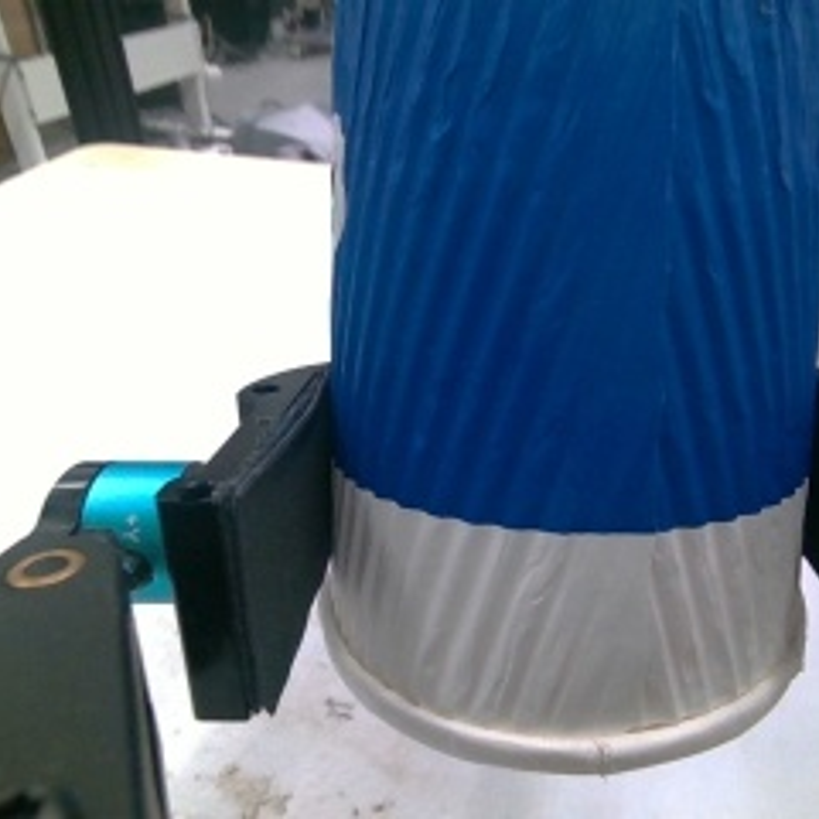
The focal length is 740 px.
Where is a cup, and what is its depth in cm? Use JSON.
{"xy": [578, 342], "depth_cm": 7.3}
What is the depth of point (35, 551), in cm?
7.0
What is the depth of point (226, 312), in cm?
38.6
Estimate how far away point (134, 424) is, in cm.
30.6
